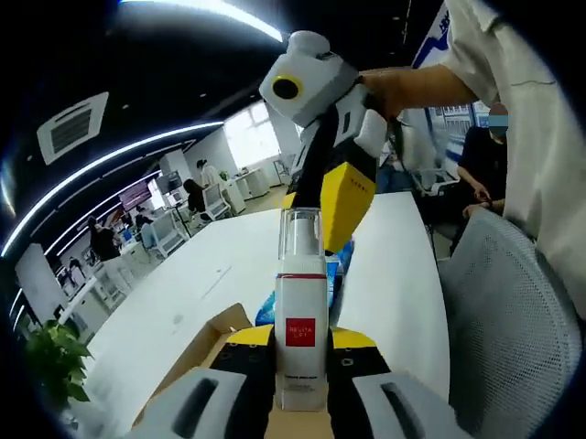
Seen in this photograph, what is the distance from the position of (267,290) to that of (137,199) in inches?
126.19

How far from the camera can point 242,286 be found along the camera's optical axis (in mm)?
476

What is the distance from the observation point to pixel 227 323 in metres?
0.283

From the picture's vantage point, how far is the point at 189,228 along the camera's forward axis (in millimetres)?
3328

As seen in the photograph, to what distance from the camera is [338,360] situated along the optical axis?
70mm

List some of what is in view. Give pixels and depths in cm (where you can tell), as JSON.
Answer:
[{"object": "grey mesh chair", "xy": [513, 311]}, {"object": "white pump bottle", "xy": [301, 311], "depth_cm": 9.6}]

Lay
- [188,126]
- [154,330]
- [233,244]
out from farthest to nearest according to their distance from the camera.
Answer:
[188,126] → [233,244] → [154,330]

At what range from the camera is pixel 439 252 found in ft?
3.418

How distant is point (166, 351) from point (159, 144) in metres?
5.438

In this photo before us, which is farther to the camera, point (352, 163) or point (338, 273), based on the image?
point (338, 273)

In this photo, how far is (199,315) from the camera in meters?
0.411

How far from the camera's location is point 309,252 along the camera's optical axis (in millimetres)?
105

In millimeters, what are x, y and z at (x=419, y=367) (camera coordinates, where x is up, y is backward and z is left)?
(-175, -180, -159)

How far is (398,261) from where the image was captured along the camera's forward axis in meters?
0.380

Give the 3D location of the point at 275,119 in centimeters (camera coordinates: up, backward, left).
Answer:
(284.8, -396.6, 64.7)

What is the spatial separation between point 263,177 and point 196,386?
16.093 feet

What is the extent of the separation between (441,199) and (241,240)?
1152 mm

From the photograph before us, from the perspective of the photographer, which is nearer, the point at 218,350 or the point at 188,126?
the point at 218,350
